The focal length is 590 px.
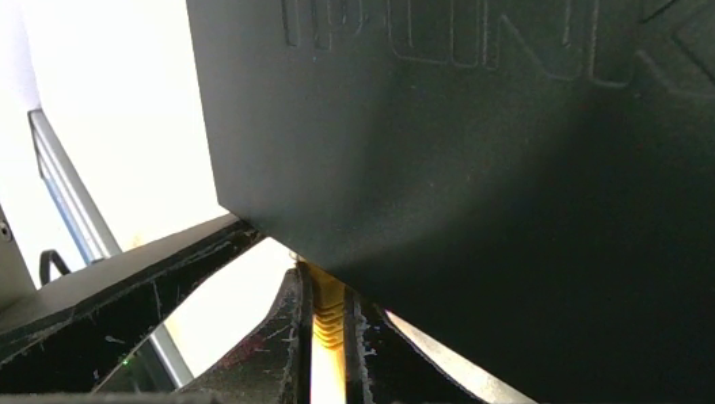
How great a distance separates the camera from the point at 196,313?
29.6cm

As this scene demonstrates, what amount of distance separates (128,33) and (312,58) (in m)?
0.193

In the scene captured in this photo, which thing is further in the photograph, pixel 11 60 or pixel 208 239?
pixel 11 60

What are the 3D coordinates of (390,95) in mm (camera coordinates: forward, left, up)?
(88, -5, 16)

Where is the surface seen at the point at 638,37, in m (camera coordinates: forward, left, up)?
(0.055, -0.027, 0.016)

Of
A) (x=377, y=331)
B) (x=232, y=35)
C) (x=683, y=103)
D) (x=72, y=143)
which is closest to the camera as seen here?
(x=683, y=103)

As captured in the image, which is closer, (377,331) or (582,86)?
(582,86)

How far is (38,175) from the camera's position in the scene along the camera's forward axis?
24.28 inches

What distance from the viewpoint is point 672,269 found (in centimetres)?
6.1

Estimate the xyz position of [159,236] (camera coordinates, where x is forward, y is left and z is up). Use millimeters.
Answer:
(314, 106, -18)

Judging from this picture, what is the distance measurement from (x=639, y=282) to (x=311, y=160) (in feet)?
0.212

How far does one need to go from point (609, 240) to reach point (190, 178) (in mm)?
206

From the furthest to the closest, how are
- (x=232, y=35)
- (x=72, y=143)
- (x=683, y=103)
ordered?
(x=72, y=143) → (x=232, y=35) → (x=683, y=103)

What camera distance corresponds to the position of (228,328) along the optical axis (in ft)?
0.854

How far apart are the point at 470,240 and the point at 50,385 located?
84mm

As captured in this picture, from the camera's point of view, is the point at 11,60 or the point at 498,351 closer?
the point at 498,351

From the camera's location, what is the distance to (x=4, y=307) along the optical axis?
0.485 ft

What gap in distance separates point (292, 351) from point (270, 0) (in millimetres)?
62

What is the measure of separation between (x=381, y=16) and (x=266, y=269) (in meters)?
0.140

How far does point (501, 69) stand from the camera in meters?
0.069

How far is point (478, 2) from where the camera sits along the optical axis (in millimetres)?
69

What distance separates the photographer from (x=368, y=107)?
9.3 centimetres

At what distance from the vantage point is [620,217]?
0.064m
